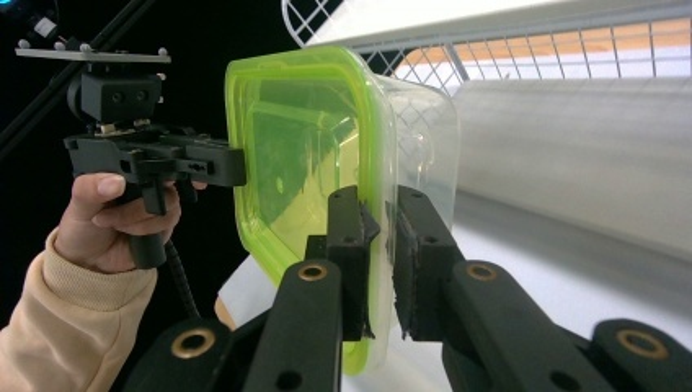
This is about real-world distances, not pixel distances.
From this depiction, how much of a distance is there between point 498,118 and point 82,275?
0.435m

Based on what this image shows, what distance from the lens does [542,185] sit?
32.0 cm

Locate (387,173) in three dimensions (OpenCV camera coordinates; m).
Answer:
(0.012, -0.006, 0.098)

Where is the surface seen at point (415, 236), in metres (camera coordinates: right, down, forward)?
(0.016, 0.009, 0.079)

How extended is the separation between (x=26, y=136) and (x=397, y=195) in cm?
111.4

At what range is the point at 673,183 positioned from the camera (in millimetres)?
257

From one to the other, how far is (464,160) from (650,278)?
0.643ft

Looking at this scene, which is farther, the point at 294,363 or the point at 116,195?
the point at 116,195

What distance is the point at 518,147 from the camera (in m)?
0.359

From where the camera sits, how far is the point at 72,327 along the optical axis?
311 millimetres

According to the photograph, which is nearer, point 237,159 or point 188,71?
point 237,159

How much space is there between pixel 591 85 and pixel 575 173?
0.107m

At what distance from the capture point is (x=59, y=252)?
11.55 inches

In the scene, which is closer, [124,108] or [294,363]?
[294,363]

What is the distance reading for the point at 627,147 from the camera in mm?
290

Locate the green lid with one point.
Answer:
[286,154]

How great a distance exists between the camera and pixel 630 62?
1.091 feet

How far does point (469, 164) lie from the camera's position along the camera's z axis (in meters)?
0.387
